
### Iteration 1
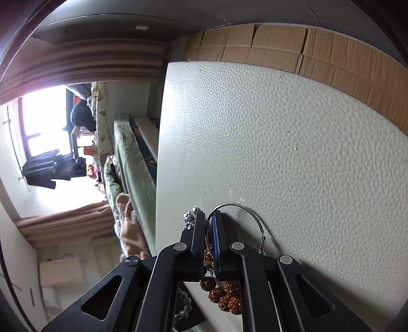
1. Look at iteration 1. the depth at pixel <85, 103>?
55.1 in
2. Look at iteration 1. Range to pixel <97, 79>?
35.5 in

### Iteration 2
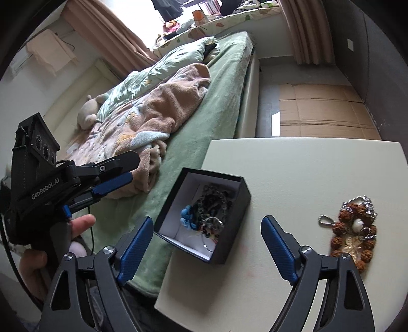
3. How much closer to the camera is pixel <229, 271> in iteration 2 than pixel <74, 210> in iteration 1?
53.1 in
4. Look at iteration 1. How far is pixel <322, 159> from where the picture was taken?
2.0 in
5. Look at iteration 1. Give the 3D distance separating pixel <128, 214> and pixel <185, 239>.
23.6 in
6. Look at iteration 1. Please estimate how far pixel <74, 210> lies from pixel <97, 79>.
66.0 in
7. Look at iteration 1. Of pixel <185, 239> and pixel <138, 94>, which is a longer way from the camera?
pixel <138, 94>
